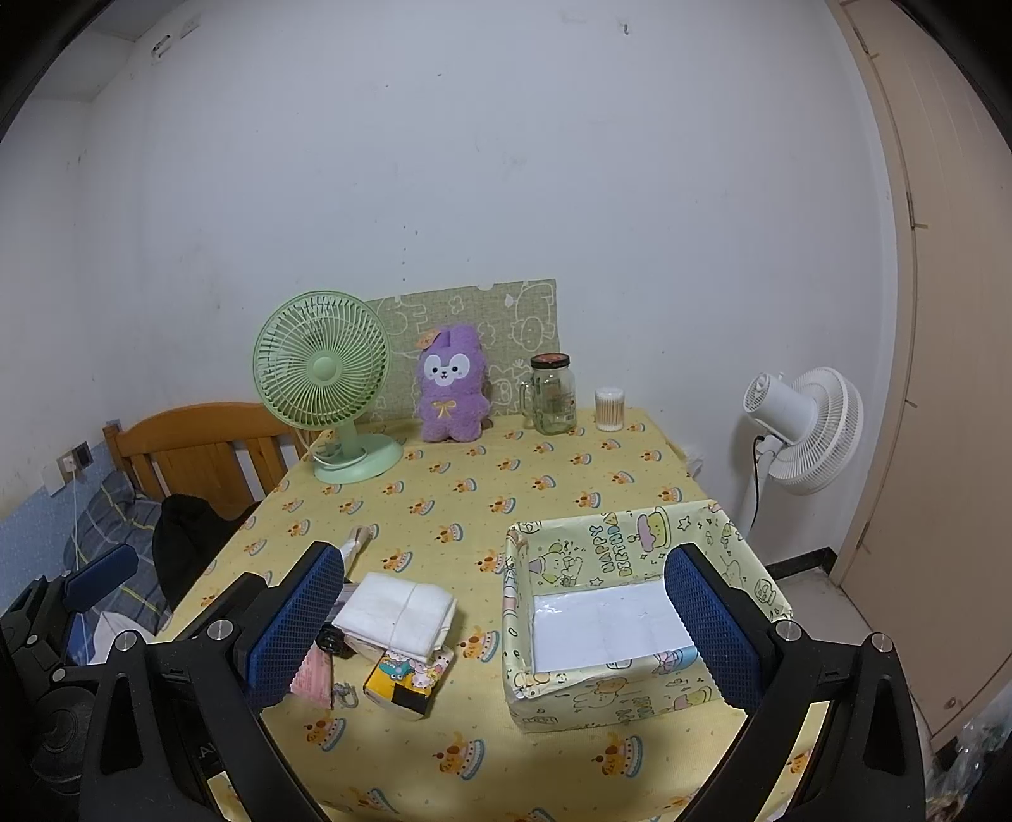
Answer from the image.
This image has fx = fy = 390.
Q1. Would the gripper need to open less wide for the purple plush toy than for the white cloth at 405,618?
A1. no

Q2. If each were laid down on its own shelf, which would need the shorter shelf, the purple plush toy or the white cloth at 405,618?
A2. the white cloth

